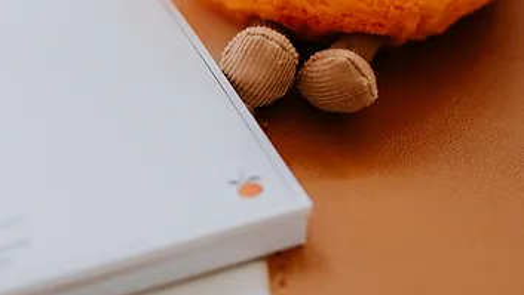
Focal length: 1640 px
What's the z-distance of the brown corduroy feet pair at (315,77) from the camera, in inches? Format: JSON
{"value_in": 17}
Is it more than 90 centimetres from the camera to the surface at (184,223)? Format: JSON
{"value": false}
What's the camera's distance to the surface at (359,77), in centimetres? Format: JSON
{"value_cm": 44}
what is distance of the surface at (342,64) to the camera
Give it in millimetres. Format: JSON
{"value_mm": 439}
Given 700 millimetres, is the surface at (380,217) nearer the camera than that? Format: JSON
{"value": true}
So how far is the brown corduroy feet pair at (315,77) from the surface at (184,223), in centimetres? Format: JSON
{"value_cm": 6}
